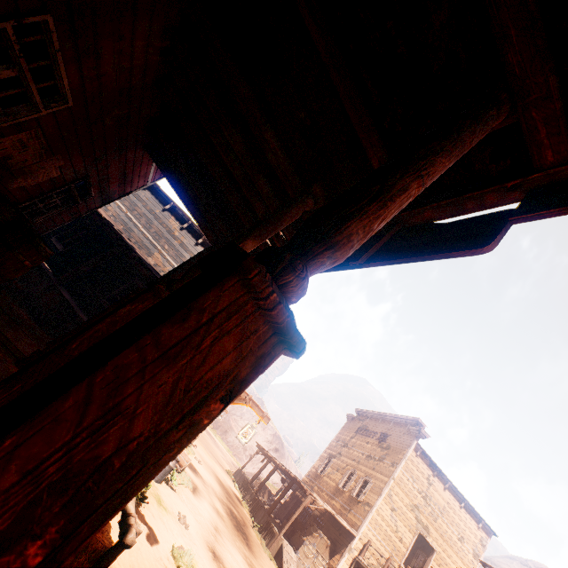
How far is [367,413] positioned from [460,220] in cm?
2916

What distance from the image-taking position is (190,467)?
45.8 ft

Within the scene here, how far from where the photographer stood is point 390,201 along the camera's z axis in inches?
44.0

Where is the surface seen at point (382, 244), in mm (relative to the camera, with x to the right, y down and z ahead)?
(878, -354, 2543)

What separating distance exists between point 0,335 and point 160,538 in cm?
540

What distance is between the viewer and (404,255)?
2.11m

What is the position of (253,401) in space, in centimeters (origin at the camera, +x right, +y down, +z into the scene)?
(-64, 245, 592)

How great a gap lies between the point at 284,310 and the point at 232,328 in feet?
0.47

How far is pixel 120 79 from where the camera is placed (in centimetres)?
389

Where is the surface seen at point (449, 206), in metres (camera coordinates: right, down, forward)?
(1.33, -0.63, 2.29)

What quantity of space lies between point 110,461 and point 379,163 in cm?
273

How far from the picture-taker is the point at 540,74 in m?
1.56

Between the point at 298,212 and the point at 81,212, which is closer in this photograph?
the point at 298,212

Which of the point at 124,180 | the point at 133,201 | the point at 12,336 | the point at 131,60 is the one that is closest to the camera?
the point at 131,60

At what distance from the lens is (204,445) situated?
26.5m

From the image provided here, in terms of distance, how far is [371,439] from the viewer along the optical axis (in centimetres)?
2392

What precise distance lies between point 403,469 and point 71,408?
24012mm

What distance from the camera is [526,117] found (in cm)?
170

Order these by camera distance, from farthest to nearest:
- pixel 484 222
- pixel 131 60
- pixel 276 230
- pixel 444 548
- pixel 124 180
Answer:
pixel 444 548 → pixel 124 180 → pixel 131 60 → pixel 276 230 → pixel 484 222

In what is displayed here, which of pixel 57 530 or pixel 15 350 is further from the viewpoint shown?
pixel 15 350

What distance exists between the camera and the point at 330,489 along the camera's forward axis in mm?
22375

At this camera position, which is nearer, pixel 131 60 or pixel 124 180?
pixel 131 60

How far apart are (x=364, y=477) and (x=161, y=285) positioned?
2419cm
